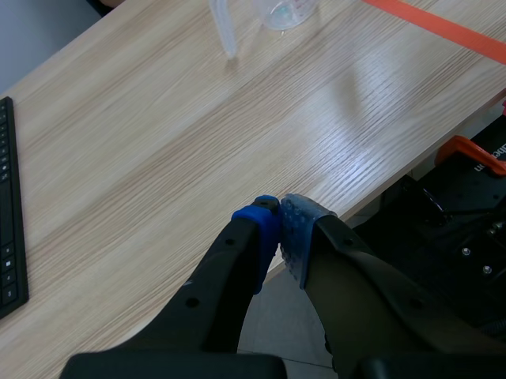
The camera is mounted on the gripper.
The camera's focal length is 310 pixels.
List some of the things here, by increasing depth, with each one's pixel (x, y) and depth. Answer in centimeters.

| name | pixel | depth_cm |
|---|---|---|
| orange tape strip | [491, 48] | 28.2 |
| black keyboard | [14, 292] | 33.1 |

